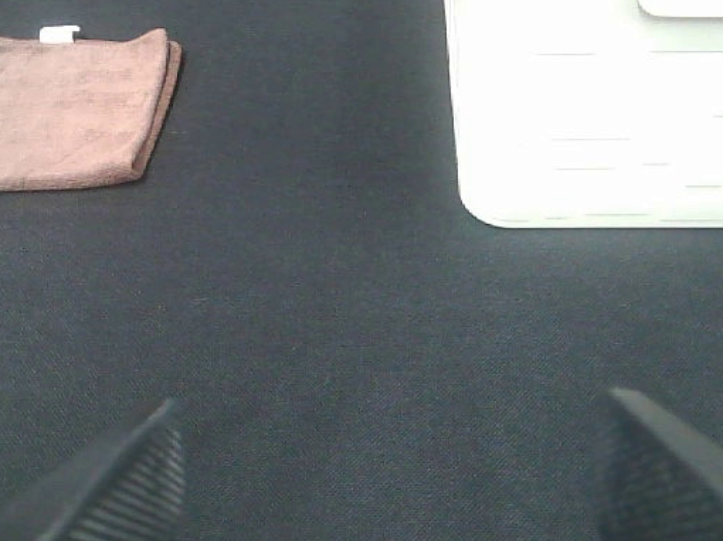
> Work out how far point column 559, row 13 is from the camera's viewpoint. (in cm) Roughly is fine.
~33 centimetres
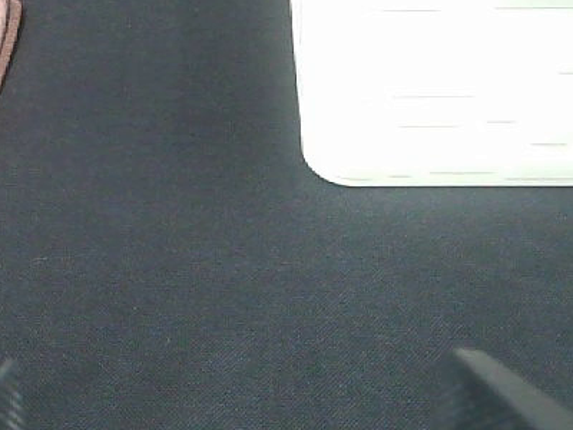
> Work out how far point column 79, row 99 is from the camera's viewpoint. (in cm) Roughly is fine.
~51 centimetres
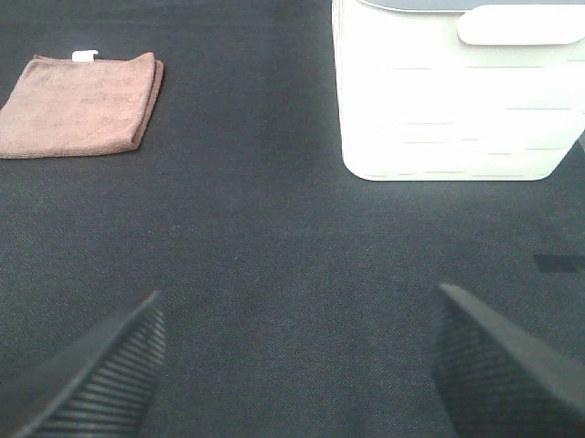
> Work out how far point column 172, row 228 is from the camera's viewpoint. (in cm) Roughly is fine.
~43 centimetres
